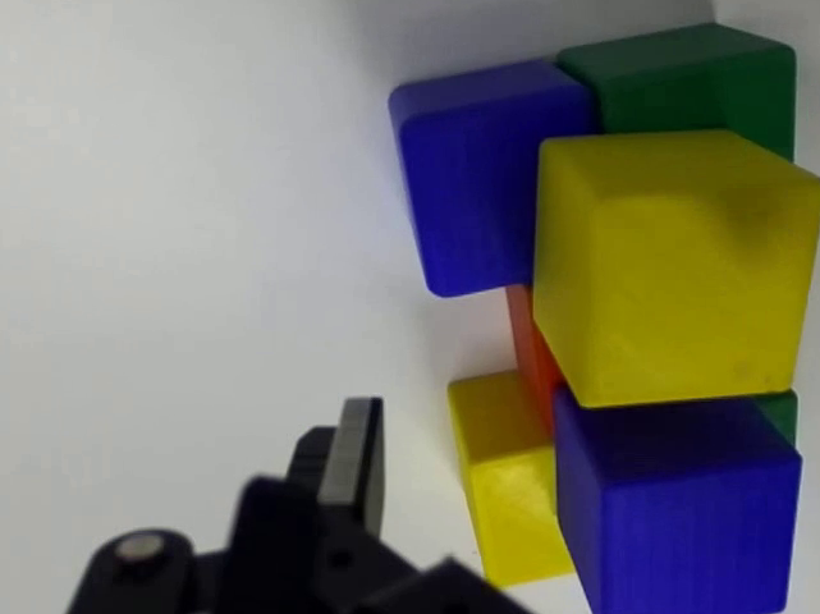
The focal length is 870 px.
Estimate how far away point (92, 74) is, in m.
0.247
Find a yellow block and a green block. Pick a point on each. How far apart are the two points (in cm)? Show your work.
Yellow block: pixel (679, 210), depth: about 17.5 cm
Green block: pixel (701, 76), depth: about 21.7 cm
Offset across the image: about 4.2 cm
Depth offset = 21.7 - 17.5 = 4.2 cm
Straight-line distance = sqrt(offset across the image^2 + depth offset^2) = sqrt(4.2^2 + 4.2^2) = 5.9 cm
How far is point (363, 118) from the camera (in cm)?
26.1
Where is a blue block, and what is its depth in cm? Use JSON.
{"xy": [475, 120], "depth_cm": 21.3}
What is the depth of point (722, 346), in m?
0.188
